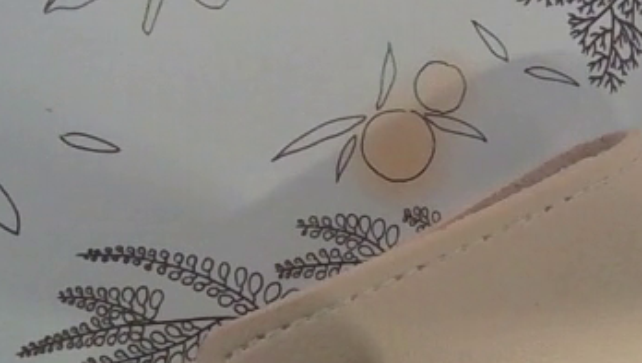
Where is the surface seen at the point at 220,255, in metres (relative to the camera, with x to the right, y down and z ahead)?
(-0.013, 0.010, 0.108)

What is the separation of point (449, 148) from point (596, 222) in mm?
25

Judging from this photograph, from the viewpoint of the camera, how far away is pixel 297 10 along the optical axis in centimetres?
11.1

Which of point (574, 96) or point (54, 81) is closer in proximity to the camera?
point (54, 81)

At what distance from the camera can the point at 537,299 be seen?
10.2cm

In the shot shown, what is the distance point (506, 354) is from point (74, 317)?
5.4cm

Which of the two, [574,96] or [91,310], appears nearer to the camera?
[91,310]

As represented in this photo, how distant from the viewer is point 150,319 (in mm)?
105

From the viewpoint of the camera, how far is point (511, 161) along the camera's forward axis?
12.1 centimetres

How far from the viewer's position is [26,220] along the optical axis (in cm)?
10.1

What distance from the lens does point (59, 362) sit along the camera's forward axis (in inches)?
4.01

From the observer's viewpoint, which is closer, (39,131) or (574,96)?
(39,131)

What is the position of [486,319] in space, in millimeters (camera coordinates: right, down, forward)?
(21, 17, 101)

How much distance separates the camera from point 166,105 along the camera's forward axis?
0.106 metres

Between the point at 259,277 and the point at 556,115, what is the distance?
5.3 centimetres

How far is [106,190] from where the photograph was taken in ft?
0.340

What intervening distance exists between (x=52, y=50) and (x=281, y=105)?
0.100 ft

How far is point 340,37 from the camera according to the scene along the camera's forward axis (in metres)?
0.113

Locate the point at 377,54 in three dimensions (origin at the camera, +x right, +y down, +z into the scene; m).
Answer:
(0.008, -0.019, 0.115)

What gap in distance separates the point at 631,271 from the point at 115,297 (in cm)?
6.8

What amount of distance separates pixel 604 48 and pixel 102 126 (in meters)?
0.079
